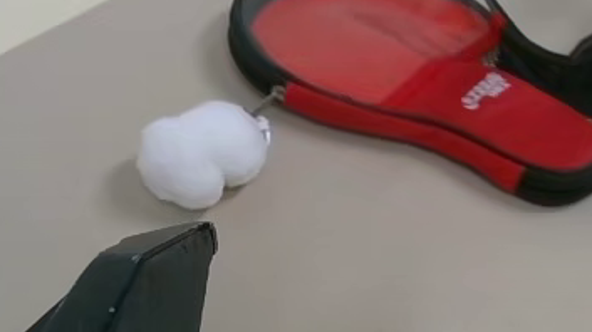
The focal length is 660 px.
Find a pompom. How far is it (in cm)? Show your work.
Location: (203, 151)
Endpoints: (143, 177), (265, 134)
Size in the image = sqrt((265 - 143)^2 + (177 - 134)^2) = 129 px
True size ≈ 6.0 cm
Distance = focal length * true size / size in the image = 660 * 6.0 / 129 = 30.7 cm
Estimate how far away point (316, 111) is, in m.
0.35
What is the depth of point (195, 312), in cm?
9.4
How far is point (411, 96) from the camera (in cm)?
36.1
